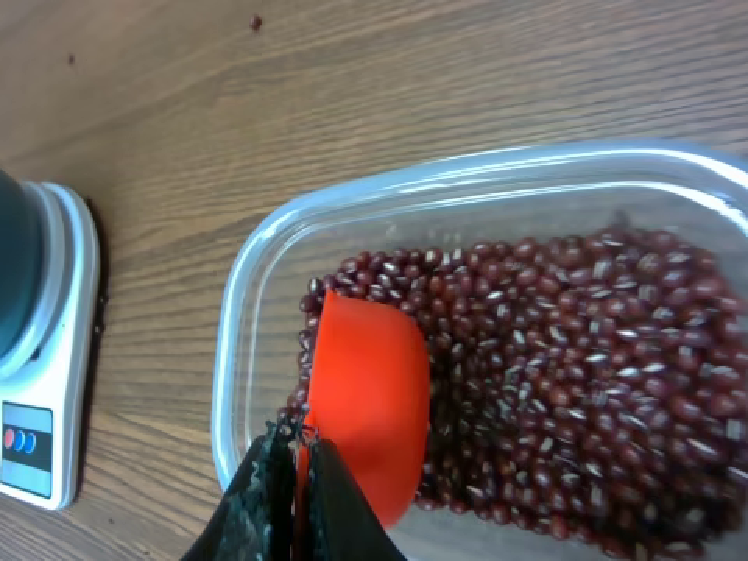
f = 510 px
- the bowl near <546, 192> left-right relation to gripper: right
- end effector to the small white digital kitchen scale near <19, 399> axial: 20 cm
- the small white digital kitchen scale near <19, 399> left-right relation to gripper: left
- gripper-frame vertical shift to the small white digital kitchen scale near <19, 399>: 15 cm down
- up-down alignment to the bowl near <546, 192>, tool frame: 4 cm up
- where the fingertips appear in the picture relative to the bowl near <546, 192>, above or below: below
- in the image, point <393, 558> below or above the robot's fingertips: below
